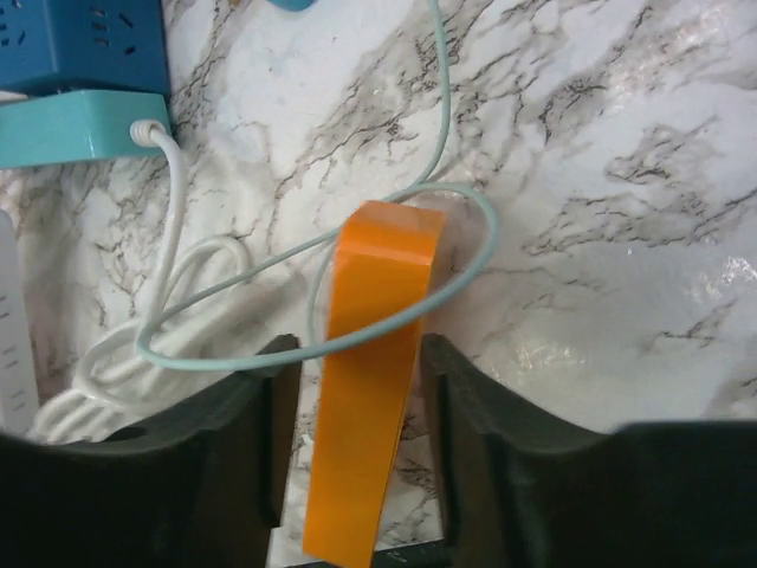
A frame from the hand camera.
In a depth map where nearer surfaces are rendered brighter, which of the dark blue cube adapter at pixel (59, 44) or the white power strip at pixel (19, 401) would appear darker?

the white power strip

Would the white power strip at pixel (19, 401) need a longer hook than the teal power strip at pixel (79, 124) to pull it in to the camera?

yes

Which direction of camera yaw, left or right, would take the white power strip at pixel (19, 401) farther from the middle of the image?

right

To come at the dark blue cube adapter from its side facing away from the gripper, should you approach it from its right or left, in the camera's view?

left

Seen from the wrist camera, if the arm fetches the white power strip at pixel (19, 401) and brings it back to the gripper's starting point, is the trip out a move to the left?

yes

